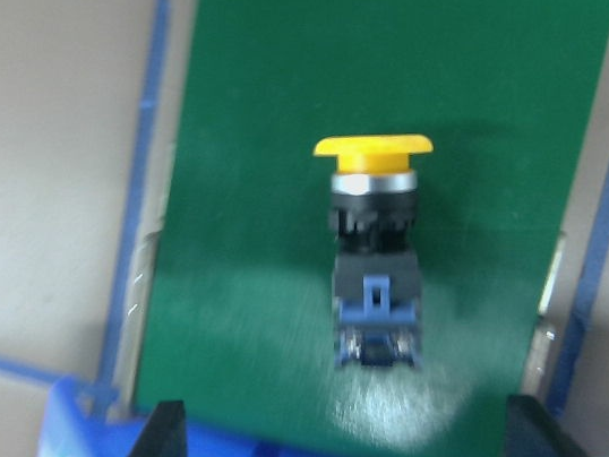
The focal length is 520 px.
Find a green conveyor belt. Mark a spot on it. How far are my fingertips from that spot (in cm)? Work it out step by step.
Where the fingertips would meet: at (341, 412), depth ≈ 16.0 cm
Green conveyor belt: at (472, 50), depth ≈ 24.5 cm
Ahead = object depth − fingertip depth = 24.5 − 16.0 = 8.5 cm
Right of the fingertips ≈ 6.8 cm
Down from the fingertips ≈ -13.9 cm
Distance = √(ahead² + right² + down²) = √(8.5² + 6.8² + (-13.9)²) = 17.7 cm
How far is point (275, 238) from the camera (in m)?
0.26
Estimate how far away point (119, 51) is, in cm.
34.8
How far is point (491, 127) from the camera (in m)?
0.25
